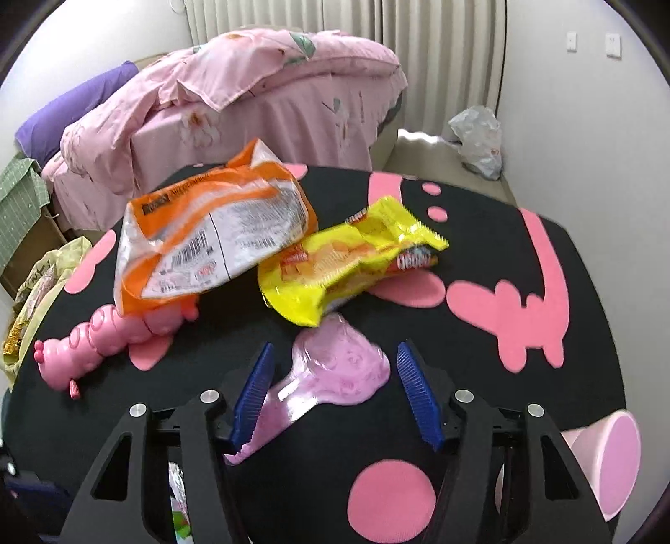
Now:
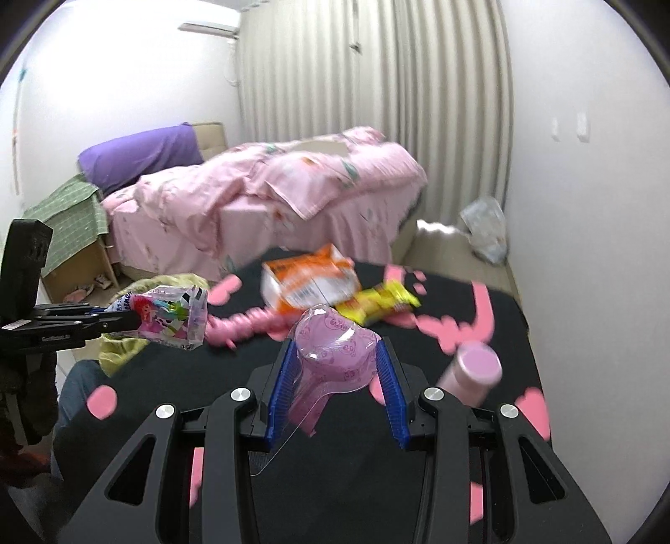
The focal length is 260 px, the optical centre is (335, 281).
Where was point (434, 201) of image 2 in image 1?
[415, 108]
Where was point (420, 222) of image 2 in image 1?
[400, 130]
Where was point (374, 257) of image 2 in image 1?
[346, 163]
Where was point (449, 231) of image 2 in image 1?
[434, 141]
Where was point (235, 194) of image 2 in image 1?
[150, 111]
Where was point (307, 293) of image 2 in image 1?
[196, 249]
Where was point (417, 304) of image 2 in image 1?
[439, 243]
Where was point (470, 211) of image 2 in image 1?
[461, 120]
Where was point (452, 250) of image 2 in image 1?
[439, 160]
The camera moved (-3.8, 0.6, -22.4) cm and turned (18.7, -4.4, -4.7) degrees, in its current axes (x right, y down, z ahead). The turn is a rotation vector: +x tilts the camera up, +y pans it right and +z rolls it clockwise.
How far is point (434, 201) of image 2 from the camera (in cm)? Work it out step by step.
In image 1: (415, 108)
Lens distortion: too large to triangulate
Depth by eye ~ 207.4 cm
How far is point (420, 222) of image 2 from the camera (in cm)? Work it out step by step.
In image 1: (400, 130)
Lens distortion: too large to triangulate
Depth by eye ~ 221.3 cm
